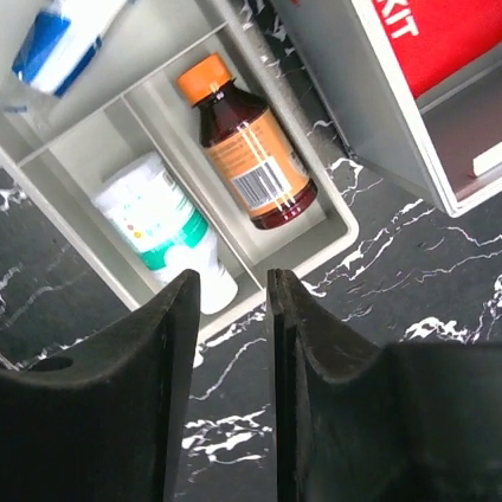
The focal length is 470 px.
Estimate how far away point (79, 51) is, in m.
0.23
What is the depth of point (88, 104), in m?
0.27
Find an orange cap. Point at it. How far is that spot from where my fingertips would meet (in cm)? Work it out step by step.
Where the fingertips would meet: at (232, 274), depth ≈ 14.9 cm
Orange cap: at (207, 76), depth ≈ 24.3 cm
Ahead = object depth − fingertip depth = 24.3 − 14.9 = 9.4 cm
Right of the fingertips ≈ -1.8 cm
Down from the fingertips ≈ -9.3 cm
Straight-line distance = √(ahead² + right² + down²) = √(9.4² + (-1.8)² + (-9.3)²) = 13.3 cm
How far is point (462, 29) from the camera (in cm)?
24.9
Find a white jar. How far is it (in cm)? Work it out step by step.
Pixel: (142, 199)
Edge pixels: (142, 260), (203, 216)
Apparent size = √((203 − 142)² + (260 − 216)²) = 75 px
Real size ≈ 4.2 cm
Distance from the camera = focal length × real size ÷ apparent size = 470 × 4.2 ÷ 75 = 26.3 cm
